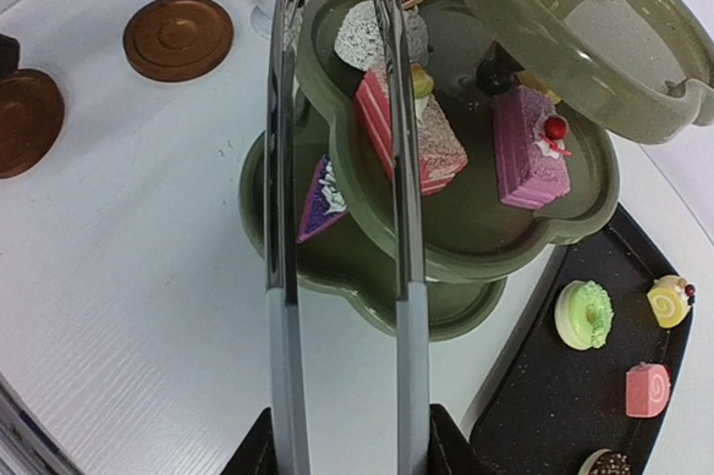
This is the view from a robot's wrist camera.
For 'the gripper does not have the pink swirl cake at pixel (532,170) on its ___ side' to be accurate in the camera view, which word goes in the blank, right or left?
Answer:
Left.
Would a rule saying the gripper must be to the left of the pink swirl cake, in the camera's view, be satisfied?
Answer:
Yes.
